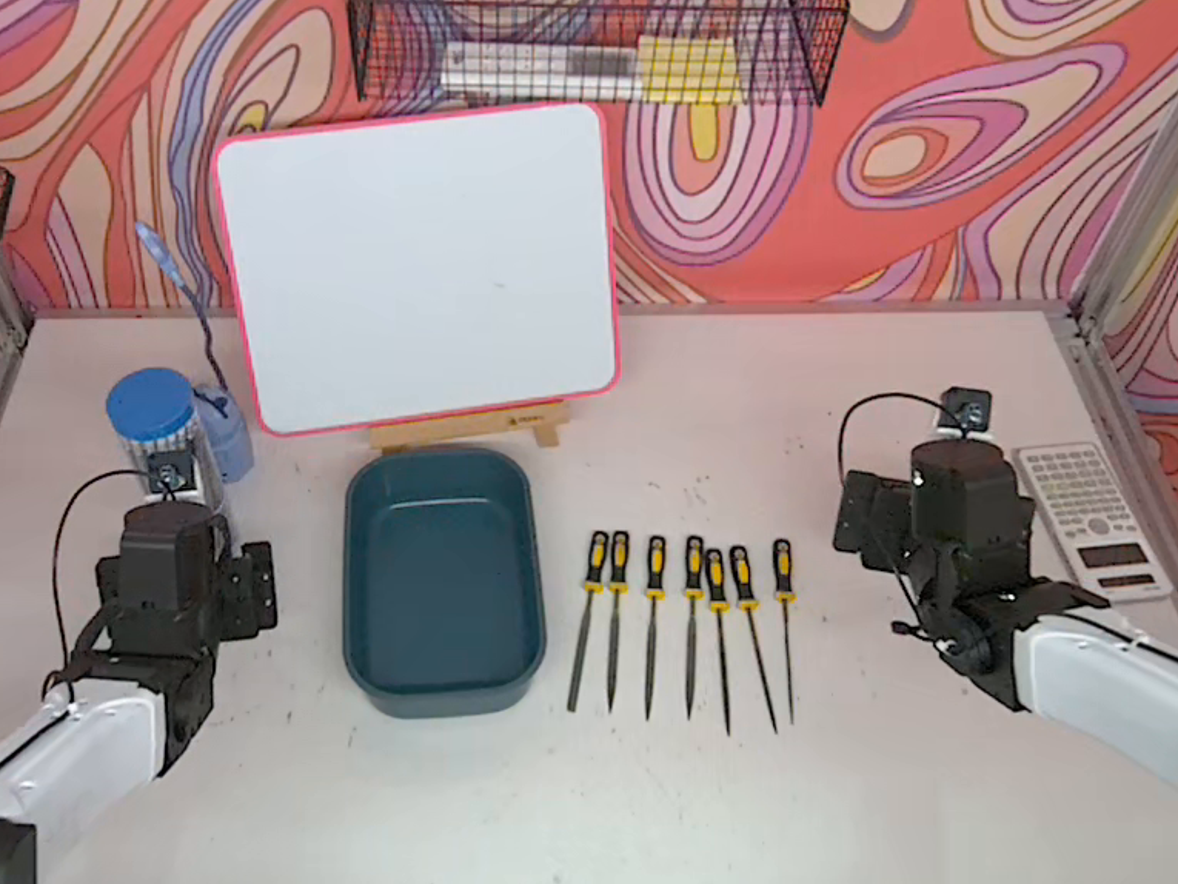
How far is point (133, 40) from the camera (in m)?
1.019
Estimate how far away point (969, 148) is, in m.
1.119
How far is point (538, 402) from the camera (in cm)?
109.1
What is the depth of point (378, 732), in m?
0.925
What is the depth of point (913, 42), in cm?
102.8
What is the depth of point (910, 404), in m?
0.744
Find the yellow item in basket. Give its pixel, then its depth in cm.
(698, 62), 92.4 cm
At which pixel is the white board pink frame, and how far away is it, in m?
(436, 267), 1.045 m
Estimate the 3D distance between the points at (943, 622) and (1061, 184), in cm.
65.5
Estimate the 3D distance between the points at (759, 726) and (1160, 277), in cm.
65.0
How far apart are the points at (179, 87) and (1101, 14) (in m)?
0.843
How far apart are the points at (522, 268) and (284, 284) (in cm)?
22.1
